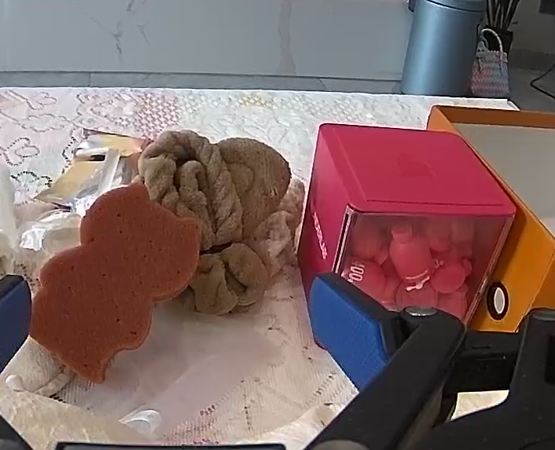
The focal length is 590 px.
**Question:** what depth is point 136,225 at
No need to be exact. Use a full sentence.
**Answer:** Measured from the camera, point 136,225 is 0.3 m away.

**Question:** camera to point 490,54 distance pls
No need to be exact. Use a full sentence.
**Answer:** Relative to the camera, point 490,54 sits at a depth of 1.9 m.

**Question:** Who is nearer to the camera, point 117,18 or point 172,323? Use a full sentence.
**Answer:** Comparing point 117,18 and point 172,323, the smaller distance from the camera belongs to point 172,323.

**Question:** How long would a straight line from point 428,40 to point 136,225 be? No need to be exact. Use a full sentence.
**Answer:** Measured point to point, point 428,40 and point 136,225 are 1.7 m apart.

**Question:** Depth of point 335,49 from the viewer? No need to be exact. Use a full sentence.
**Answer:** Along the camera's viewing axis, point 335,49 is 1.9 m out.

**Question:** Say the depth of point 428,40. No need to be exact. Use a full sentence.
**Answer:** The camera is separated from point 428,40 by 1.8 m.

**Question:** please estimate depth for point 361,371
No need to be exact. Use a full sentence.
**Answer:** The distance from the camera to point 361,371 comes out to 0.1 m.

